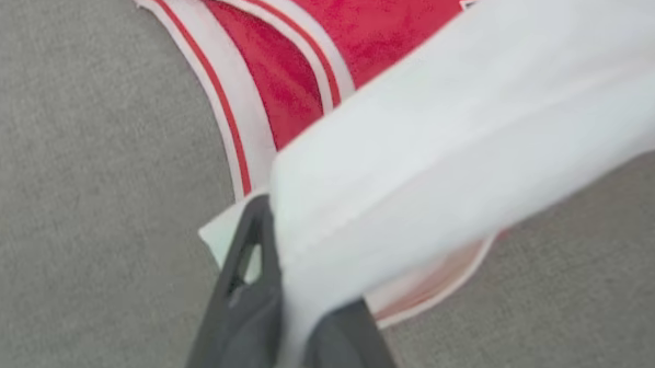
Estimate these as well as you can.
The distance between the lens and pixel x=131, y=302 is 24.0 centimeters.
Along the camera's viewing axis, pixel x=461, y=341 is 23.0 centimeters out.
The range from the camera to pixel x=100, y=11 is 27.3 centimeters.
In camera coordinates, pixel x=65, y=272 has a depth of 24.4 centimeters.
